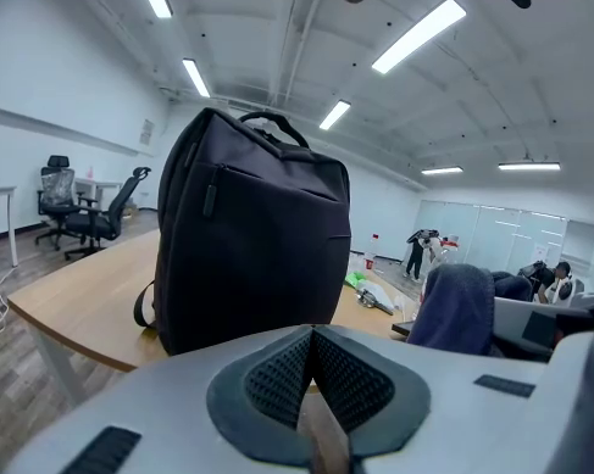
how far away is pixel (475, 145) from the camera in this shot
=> ~3.01m
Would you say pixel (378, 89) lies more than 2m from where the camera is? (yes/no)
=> yes
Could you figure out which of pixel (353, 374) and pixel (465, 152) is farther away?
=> pixel (465, 152)
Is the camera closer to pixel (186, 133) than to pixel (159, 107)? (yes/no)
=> yes
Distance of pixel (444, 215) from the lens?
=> ~4.60m
